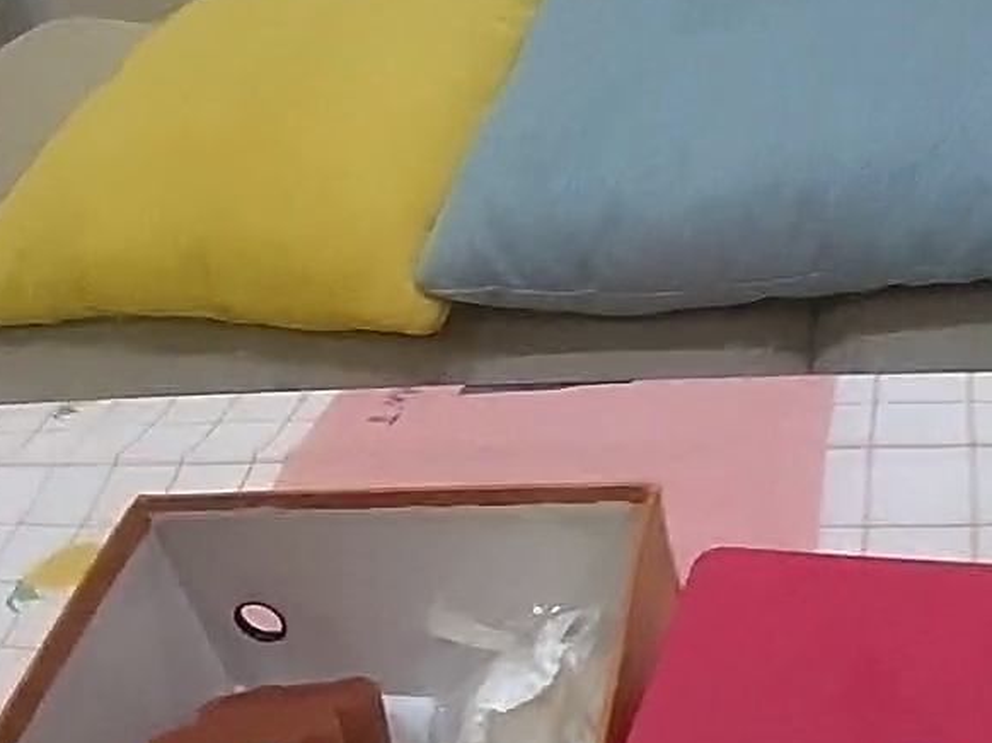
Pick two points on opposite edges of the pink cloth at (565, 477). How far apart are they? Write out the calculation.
Real size ≈ 28.9 cm
Edge pixels: (282, 486), (824, 470)
Size in the image = √((824 - 282)² + (486 - 470)²) = 542 px
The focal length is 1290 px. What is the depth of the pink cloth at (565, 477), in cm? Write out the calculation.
Depth = focal length · real size / size in the image = 1290 · 28.9 / 542 = 68.8 cm
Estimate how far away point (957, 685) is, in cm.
34.7
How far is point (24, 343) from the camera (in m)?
0.91
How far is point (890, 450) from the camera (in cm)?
61.2
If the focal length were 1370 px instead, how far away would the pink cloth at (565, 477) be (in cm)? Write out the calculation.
Depth = focal length · real size / size in the image = 1370 · 28.9 / 542 = 73.0 cm
